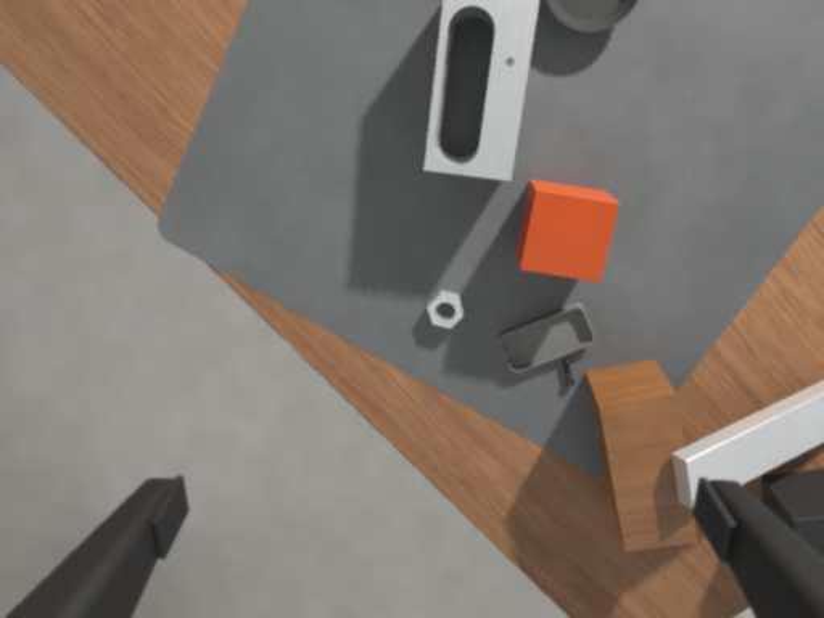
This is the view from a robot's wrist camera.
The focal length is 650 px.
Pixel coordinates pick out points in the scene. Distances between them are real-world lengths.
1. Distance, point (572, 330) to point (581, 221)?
11.4cm
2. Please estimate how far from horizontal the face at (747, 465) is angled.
27 deg
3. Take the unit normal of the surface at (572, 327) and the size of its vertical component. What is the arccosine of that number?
0 deg
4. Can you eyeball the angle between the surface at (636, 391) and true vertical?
0 deg
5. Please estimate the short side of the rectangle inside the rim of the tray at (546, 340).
3.2cm
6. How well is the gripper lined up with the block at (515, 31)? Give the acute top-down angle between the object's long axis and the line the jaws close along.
83 deg
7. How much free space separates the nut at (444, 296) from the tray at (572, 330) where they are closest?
3.5cm
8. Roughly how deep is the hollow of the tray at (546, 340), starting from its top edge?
0.8cm
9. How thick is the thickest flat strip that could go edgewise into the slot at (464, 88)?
3.0cm
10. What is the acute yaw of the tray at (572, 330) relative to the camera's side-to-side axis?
26 deg
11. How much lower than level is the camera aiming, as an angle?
71 deg
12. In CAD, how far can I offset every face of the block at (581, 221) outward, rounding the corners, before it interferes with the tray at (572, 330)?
3.3cm
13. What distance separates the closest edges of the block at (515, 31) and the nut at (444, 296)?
10.0cm
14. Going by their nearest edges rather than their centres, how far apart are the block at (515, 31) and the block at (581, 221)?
1.8cm
